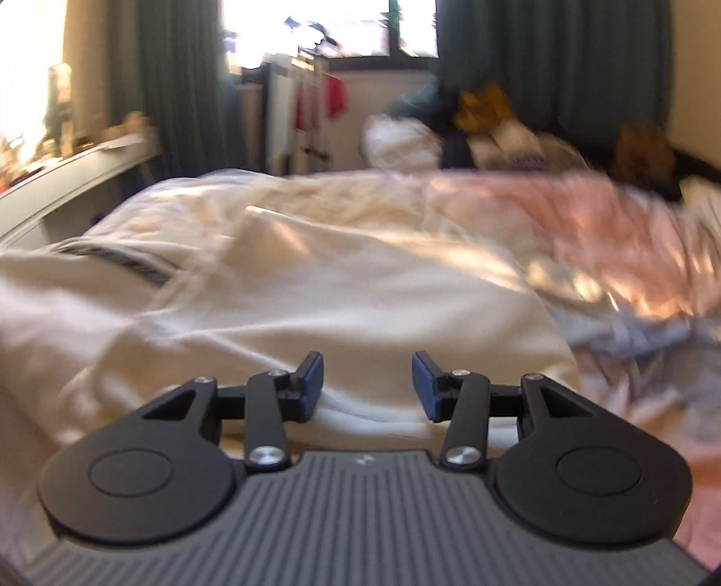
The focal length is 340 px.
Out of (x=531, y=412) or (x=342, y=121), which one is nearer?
(x=531, y=412)

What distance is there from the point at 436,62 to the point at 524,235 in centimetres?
117.1

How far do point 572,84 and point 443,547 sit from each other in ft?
6.069

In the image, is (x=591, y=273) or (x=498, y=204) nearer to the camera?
(x=591, y=273)

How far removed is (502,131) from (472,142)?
11.8cm

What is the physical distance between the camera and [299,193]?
21.58 inches

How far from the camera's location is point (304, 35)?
3.419 ft

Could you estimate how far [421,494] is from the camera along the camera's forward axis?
0.048 meters

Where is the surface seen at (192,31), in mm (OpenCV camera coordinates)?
(-897, -1270, 1183)

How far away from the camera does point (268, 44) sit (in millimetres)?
1413

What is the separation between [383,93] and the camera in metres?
1.425

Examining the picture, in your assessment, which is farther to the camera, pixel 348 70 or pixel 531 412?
pixel 348 70

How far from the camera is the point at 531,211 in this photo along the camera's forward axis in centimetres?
45.2

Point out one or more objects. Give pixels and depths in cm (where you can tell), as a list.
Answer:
- cream garment (316, 280)
- pink blanket (586, 226): 42.2 cm

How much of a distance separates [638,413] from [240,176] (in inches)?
28.67

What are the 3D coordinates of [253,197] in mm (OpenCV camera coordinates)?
(-193, -139, 531)

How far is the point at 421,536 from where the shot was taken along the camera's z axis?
0.039 metres

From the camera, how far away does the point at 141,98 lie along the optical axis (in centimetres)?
136.0
